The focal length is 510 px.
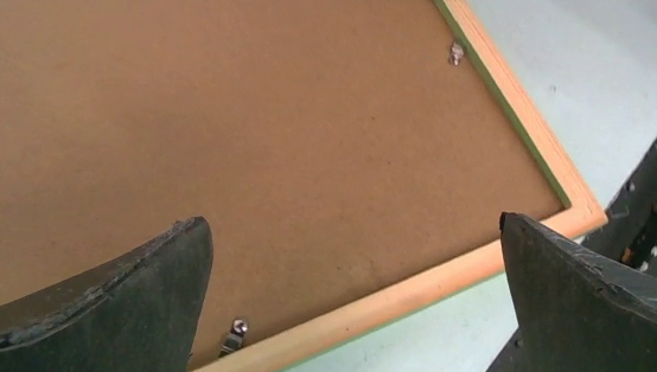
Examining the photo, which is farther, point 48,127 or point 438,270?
point 48,127

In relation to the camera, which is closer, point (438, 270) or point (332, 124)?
point (438, 270)

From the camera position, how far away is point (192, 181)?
292mm

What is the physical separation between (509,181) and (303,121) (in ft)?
0.42

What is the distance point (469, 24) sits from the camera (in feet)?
1.09

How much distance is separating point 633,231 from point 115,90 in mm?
325

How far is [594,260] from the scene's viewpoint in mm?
103

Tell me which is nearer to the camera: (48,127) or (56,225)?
(56,225)

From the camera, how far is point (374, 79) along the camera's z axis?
0.32 m

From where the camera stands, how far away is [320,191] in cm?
29.4

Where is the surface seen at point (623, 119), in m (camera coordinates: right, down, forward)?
(0.196, -0.045, 0.325)

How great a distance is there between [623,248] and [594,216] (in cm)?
3.2

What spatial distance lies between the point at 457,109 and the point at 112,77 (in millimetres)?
215

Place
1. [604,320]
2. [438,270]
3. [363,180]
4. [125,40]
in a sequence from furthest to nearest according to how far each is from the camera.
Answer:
[125,40] → [363,180] → [438,270] → [604,320]

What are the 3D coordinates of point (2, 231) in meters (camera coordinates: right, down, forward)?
(-0.169, 0.024, 0.275)

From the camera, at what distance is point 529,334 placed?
122 mm

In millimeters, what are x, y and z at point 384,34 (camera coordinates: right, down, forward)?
(38, -102, 337)

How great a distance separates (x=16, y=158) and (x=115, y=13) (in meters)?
0.11

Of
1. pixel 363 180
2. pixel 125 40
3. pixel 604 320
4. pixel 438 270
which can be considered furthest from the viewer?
pixel 125 40

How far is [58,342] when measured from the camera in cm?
7.8

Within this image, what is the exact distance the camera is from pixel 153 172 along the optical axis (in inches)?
11.56

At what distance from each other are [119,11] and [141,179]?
0.12 m

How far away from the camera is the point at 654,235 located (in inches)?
11.52
